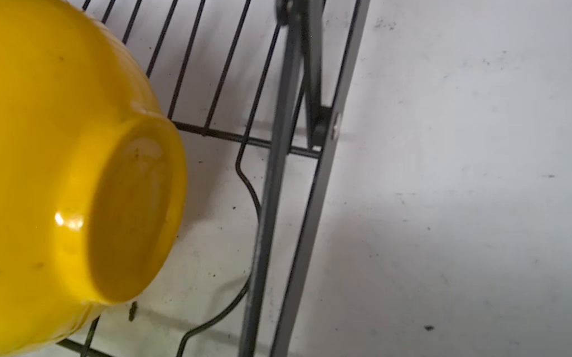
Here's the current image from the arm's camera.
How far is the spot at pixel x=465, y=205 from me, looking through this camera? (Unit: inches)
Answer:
The camera is 6.3 in from the spot at pixel x=465, y=205.
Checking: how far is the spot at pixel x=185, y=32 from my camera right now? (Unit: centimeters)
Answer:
I'd say 18.7 cm.
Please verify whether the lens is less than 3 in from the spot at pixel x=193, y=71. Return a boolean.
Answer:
False
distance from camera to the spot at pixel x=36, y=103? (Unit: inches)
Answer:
I'd estimate 2.9 in.
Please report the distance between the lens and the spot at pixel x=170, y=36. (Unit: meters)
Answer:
Roughly 0.187 m.
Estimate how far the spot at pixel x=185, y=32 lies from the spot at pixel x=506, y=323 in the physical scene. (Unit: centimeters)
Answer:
About 18.1 cm apart.
